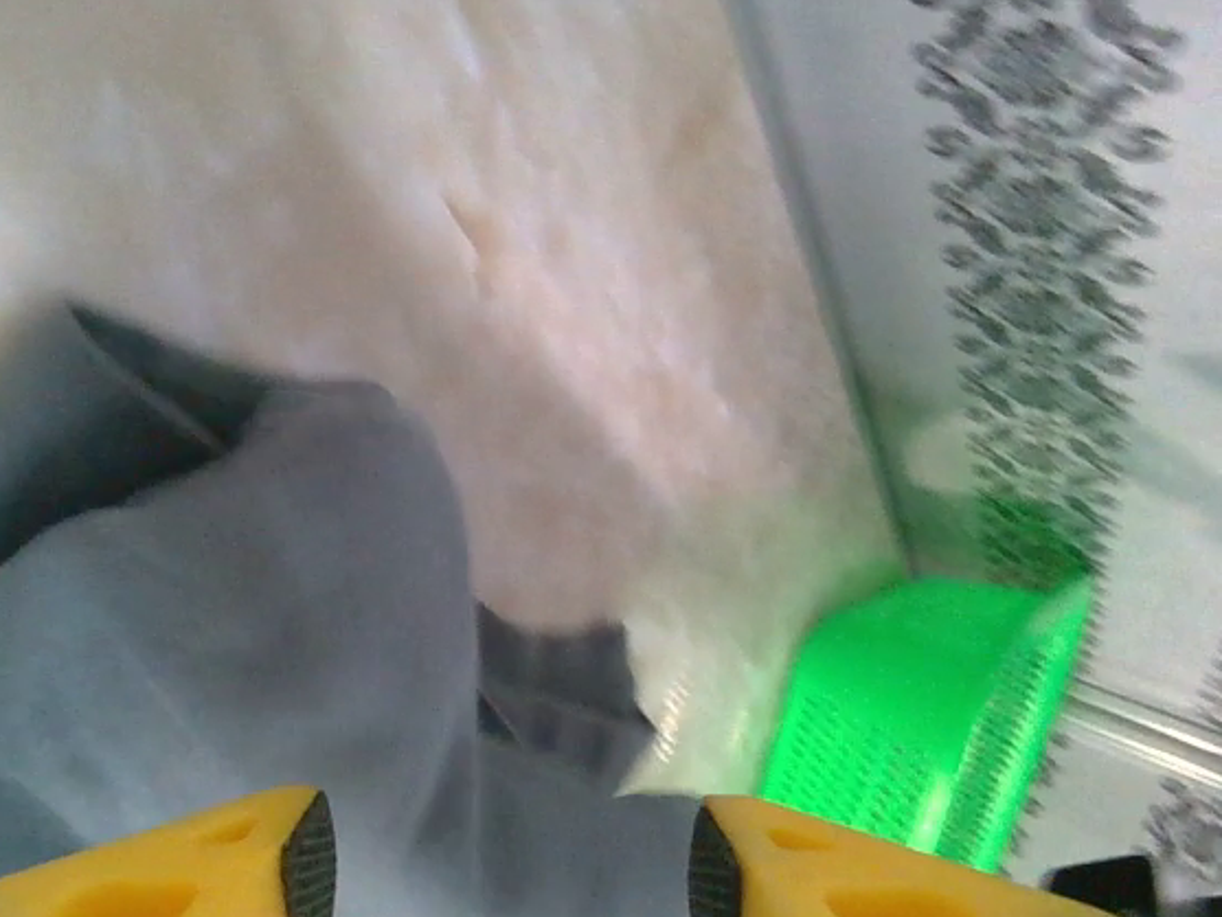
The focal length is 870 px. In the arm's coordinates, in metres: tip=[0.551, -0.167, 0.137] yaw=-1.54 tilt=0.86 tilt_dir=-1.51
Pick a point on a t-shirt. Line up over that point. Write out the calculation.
T-shirt: at (257, 624)
Where the gripper would land: (109, 569)
Error right in the image ≈ 0.022 m
Error up in the image ≈ -0.019 m
Image right, in the arm's axes = (cos(yaw), sin(yaw)) = (cos(-1.54), sin(-1.54)) = (0.031, -1.000)
Image up, in the arm's axes = (-sin(yaw), cos(yaw)) = (1.000, 0.031)
Move = error right × image right + error up × image up = 0.022 × (0.031, -1.000) + (-0.019) × (1.000, 0.031) = (-0.018, -0.023) m
Target = tip + move = (0.551, -0.167) + (-0.018, -0.023) = (0.533, -0.190) m
Distance to move = √((-0.018)² + (-0.023)²) = 0.029 m
Lined up before moving (within 0.02 m)? 0.029 ≥ 0.02, so no
